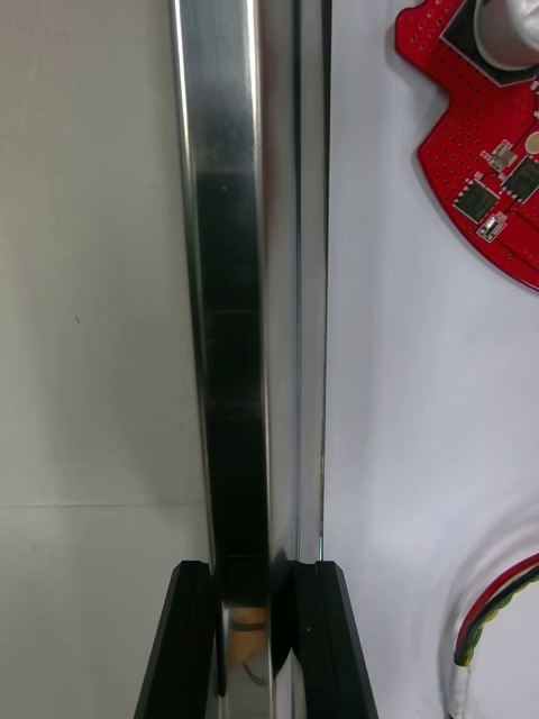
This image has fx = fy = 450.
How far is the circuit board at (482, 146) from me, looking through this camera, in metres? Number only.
0.078

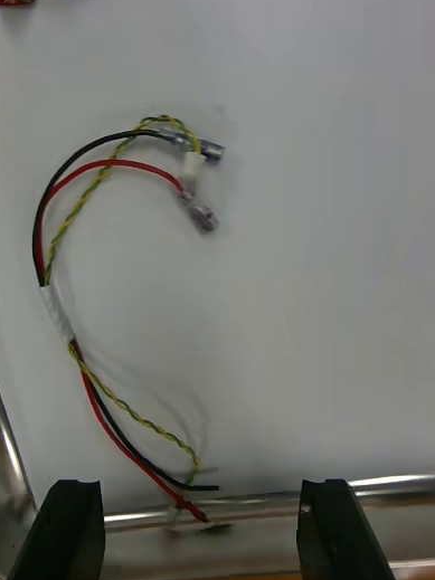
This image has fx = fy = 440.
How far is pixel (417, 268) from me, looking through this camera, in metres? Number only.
0.161

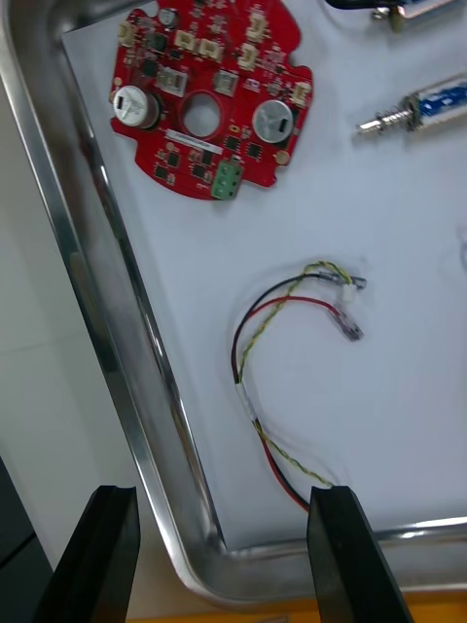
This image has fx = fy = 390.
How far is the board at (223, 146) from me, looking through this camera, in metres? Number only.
0.178

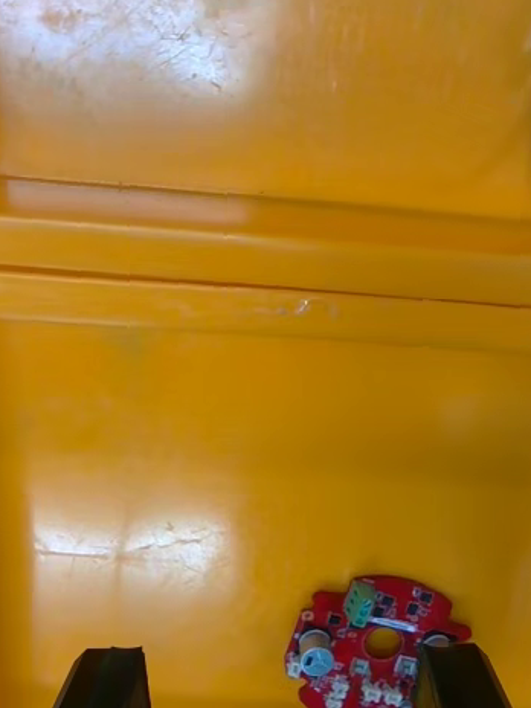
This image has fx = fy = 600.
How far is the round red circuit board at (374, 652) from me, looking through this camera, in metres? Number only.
0.299

